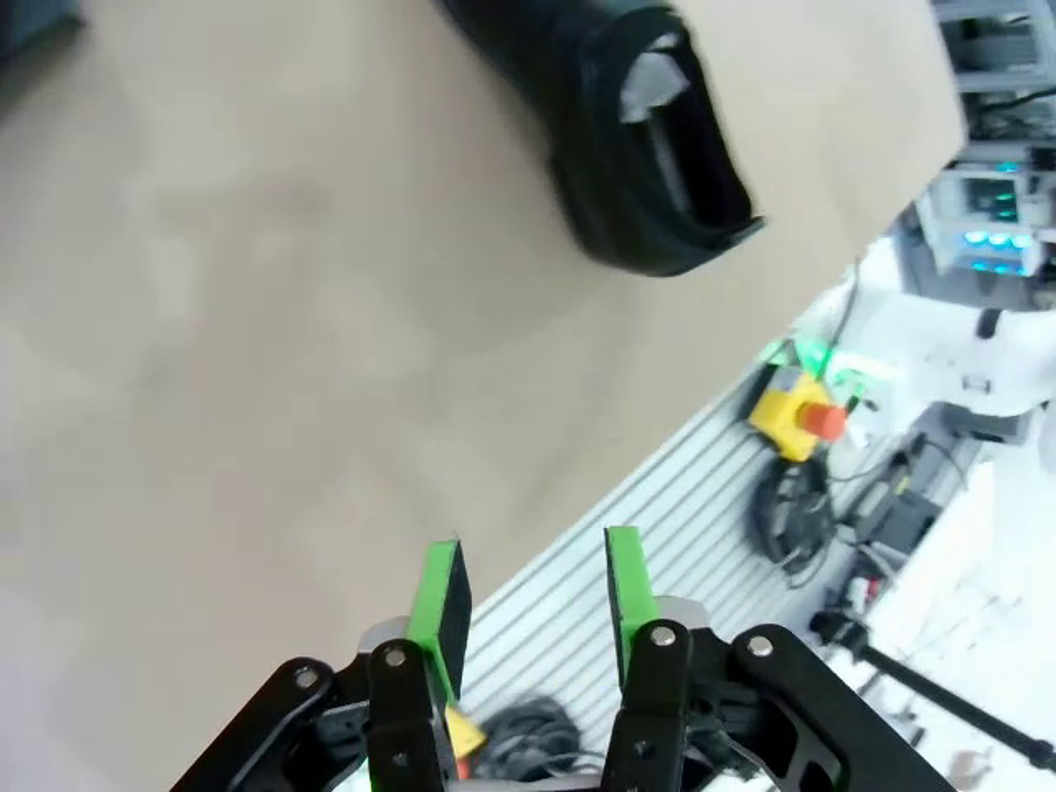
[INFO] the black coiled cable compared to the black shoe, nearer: The black shoe.
